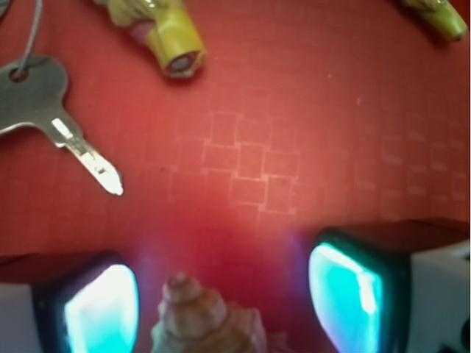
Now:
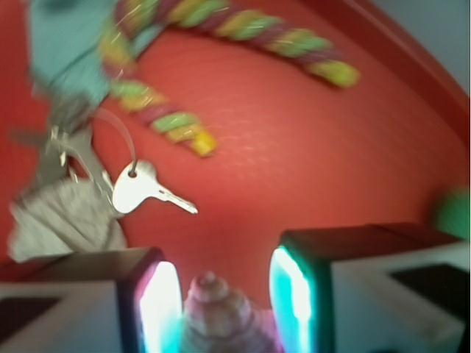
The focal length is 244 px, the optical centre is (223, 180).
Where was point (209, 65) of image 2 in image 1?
out of view
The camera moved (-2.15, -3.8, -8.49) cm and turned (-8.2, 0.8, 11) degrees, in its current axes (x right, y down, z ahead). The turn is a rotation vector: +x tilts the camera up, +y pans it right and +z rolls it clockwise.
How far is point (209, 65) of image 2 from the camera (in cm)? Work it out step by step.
Same point in image 1: out of view, so can't triangulate
Depth by eye ≈ 15.0 cm
